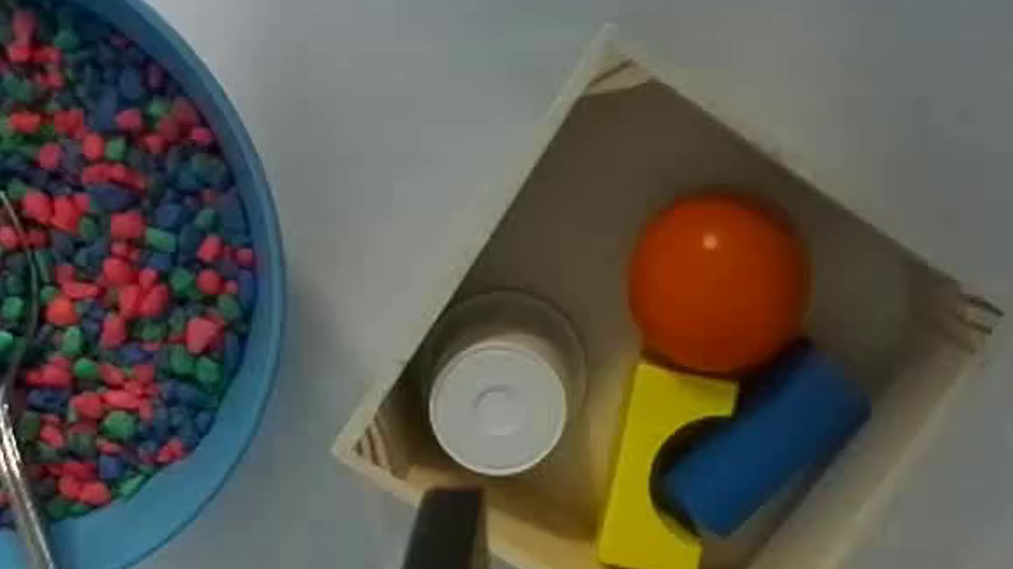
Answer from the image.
Judging by the image, how wide do you think the white lid is?
Approximately 0.038 m
Estimate the distance from the camera to the white lid.
Approximately 0.361 m
the depth at the wooden box?
Approximately 0.375 m
